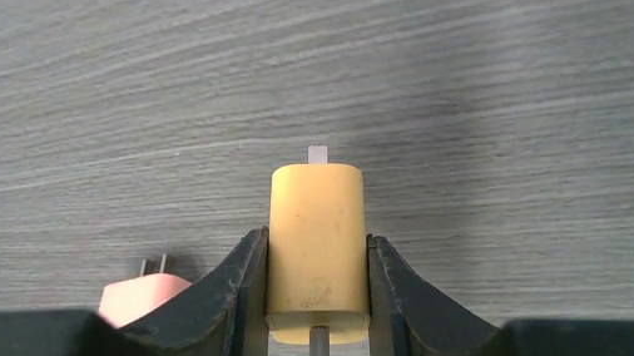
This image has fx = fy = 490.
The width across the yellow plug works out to 2.5cm.
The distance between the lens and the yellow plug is 12.8cm.
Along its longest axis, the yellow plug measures 5.2cm.
